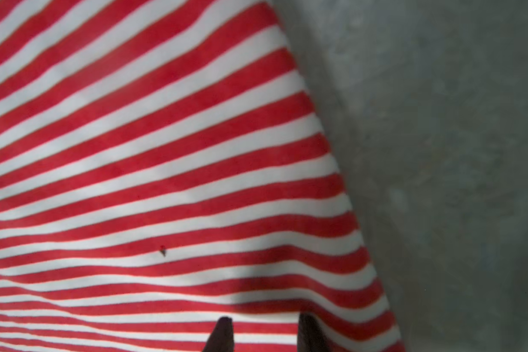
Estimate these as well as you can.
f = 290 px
TCP advance needed to reach the striped cloth at column 94, row 191 - 1.0 inches.
the striped cloth at column 94, row 191 left-right relation to gripper - Left.
